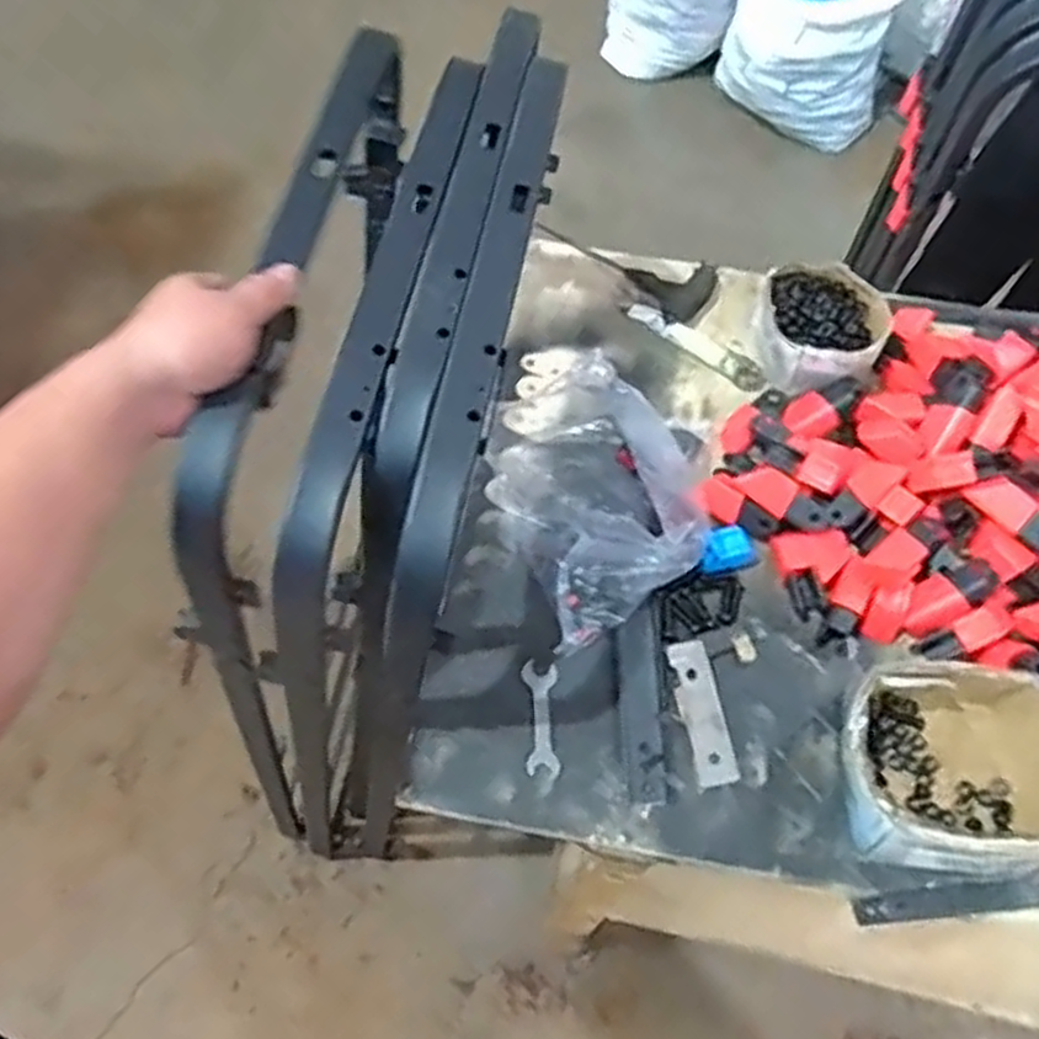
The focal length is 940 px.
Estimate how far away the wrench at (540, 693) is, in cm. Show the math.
Edge pixels: (540, 670), (544, 793)
Physical size parallel to the image plane ≈ 10.1 cm
Size in the image = √((544 - 540)² + (793 - 670)²) = 123 px
Distance from the camera = focal length · physical size / size in the image = 940 · 10.1 / 123 = 77.2 cm
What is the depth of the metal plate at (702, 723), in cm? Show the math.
Edge pixels: (682, 642), (721, 786)
Physical size parallel to the image plane ≈ 12.2 cm
Size in the image = √((721 - 682)² + (786 - 642)²) = 149 px
Distance from the camera = focal length · physical size / size in the image = 940 · 12.2 / 149 = 77.0 cm
